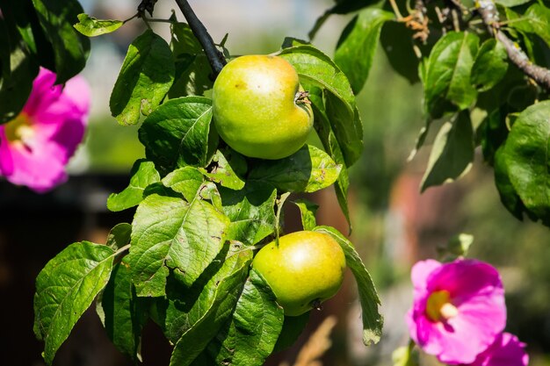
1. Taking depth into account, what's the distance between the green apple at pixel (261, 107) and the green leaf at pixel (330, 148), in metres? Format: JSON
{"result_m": 0.065}
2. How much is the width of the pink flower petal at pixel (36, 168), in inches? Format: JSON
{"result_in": 1.9}
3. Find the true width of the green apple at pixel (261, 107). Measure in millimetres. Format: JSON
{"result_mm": 64}
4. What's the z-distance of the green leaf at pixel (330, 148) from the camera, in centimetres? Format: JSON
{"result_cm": 72.3}
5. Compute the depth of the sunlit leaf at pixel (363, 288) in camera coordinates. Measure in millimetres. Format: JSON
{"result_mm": 704}
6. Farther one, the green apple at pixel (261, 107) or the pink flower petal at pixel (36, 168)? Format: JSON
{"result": "pink flower petal"}
